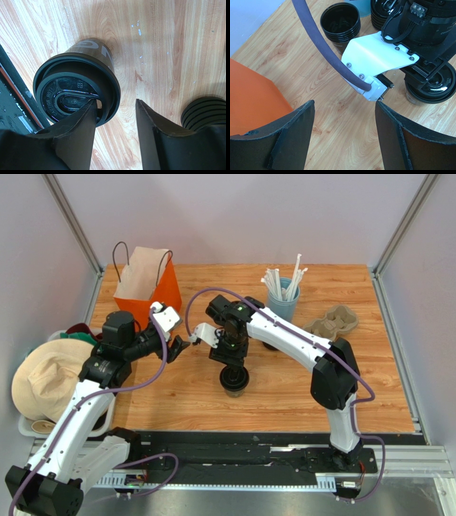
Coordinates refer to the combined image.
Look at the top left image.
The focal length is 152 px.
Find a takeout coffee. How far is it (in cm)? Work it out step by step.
Location: (74, 89)
Endpoints: (34, 97), (115, 76)
Size in the image = sqrt((115 - 34)**2 + (97 - 76)**2) = 84 px
Physical size ~ 7.6 cm
Distance from the camera = focal length * physical size / size in the image = 152 * 7.6 / 84 = 13.8 cm
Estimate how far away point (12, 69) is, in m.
0.268
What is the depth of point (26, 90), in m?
0.296
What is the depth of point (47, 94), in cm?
13.7
